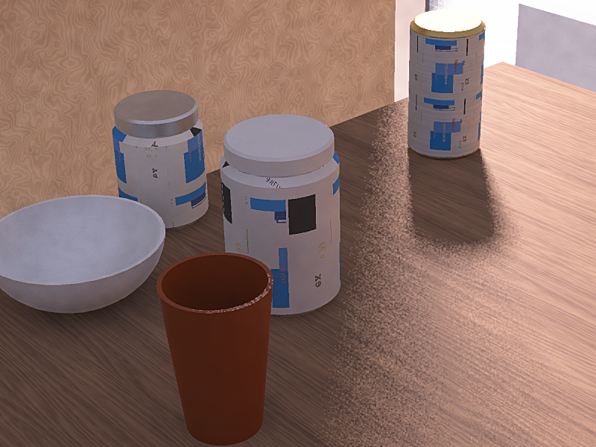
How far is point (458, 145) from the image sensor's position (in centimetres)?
107.8

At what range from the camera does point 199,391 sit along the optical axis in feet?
2.36

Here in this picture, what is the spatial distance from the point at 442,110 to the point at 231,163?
29.8cm

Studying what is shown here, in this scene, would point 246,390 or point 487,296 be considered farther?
point 487,296

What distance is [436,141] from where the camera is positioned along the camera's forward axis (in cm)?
107.7

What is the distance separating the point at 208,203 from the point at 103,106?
0.743 ft

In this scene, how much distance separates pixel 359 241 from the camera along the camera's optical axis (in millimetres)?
962

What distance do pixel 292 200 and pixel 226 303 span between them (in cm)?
10.0

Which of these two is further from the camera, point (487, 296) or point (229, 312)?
point (487, 296)

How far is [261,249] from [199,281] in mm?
99

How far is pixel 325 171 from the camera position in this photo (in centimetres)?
82.6

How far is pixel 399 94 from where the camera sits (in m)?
2.66

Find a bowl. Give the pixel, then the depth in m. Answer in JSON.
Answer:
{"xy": [78, 252], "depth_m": 0.941}

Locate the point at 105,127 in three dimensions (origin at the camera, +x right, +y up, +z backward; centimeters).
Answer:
(-19.3, 9.6, -120.5)

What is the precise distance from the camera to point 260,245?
2.741ft

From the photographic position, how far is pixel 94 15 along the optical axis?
115.1 cm

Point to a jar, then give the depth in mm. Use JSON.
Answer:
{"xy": [162, 155], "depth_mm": 947}

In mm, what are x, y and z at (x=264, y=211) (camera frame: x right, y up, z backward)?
(-23, 8, -821)

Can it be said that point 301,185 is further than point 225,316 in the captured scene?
Yes
